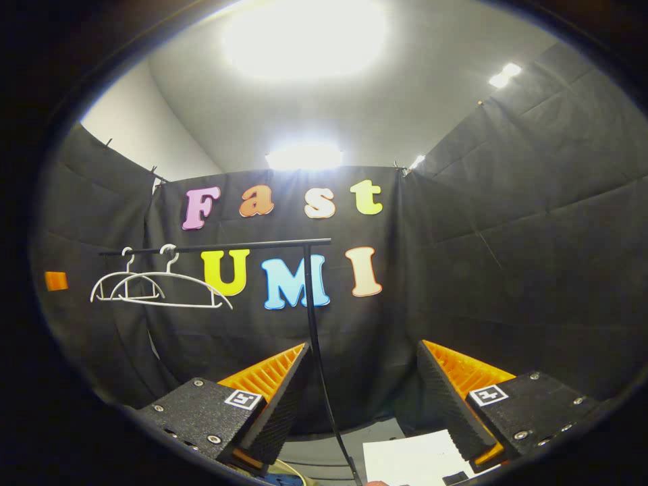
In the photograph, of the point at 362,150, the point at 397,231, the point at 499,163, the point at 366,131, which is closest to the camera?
the point at 499,163

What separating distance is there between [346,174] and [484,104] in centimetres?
109.8

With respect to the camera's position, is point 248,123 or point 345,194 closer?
point 345,194

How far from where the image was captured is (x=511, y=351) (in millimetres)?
352

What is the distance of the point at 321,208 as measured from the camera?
55.43 inches

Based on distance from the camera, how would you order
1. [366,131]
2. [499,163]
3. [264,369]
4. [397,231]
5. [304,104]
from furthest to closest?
[366,131], [304,104], [397,231], [499,163], [264,369]

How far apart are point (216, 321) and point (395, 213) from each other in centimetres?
138.7

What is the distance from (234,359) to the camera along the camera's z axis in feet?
3.270

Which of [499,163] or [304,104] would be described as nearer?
[499,163]

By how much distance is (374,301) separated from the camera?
119.9cm

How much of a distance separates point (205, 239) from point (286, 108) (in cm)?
210.1

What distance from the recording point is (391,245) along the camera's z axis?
1.310m

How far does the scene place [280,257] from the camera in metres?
1.286

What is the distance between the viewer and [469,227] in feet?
2.173

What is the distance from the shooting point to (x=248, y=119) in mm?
2353

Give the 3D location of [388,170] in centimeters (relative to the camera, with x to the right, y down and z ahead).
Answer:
(46.7, -62.9, 150.0)

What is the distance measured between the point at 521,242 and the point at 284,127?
3.108 metres

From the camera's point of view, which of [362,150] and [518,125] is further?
[362,150]

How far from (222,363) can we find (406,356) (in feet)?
3.680

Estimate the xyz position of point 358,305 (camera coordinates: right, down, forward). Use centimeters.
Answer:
(19.2, 41.0, 119.0)

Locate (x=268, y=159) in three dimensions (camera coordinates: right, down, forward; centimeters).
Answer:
(-100.0, -160.3, 339.2)

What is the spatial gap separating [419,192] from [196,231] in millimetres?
1481

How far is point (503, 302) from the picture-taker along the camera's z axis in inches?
17.36
